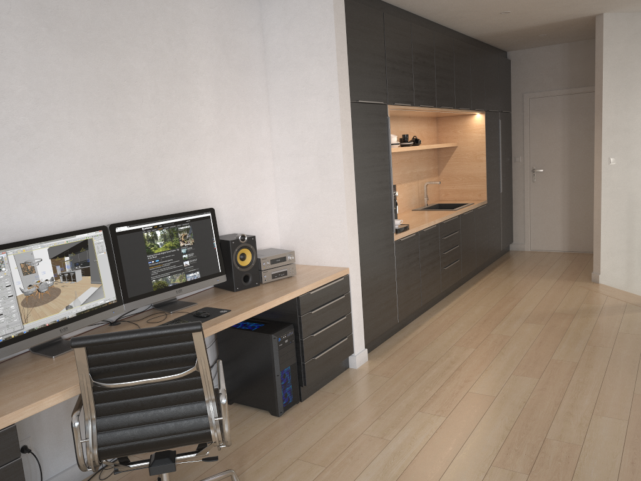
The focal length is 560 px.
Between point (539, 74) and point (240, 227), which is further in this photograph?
point (539, 74)

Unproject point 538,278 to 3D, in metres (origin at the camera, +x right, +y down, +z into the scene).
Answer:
(2.44, 0.42, 6.21)

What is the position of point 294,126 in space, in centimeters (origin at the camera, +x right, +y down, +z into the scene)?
(-19, -82, 397)

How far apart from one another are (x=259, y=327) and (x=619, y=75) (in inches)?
177

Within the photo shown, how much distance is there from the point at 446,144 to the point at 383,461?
4365mm

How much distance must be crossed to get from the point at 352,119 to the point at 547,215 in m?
4.61

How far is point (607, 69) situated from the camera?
5.48 metres

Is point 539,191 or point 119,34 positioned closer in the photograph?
point 119,34

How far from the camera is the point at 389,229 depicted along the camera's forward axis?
4.46 meters

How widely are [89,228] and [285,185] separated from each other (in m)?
1.66

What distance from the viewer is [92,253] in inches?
108

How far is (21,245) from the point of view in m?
2.42

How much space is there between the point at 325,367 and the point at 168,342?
5.89 feet

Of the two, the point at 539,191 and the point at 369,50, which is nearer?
the point at 369,50

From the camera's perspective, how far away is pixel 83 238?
2.70 m

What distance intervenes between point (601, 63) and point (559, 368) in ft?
10.9

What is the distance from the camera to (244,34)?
12.5 feet

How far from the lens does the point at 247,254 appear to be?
352 cm

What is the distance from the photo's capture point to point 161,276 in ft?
10.1

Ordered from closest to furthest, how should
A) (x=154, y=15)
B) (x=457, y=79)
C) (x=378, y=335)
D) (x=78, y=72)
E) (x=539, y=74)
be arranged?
(x=78, y=72)
(x=154, y=15)
(x=378, y=335)
(x=457, y=79)
(x=539, y=74)

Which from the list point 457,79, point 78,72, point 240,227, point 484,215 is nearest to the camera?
point 78,72

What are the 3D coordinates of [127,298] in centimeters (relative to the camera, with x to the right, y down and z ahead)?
(-101, 30, 290)

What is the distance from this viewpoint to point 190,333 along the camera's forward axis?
6.84ft
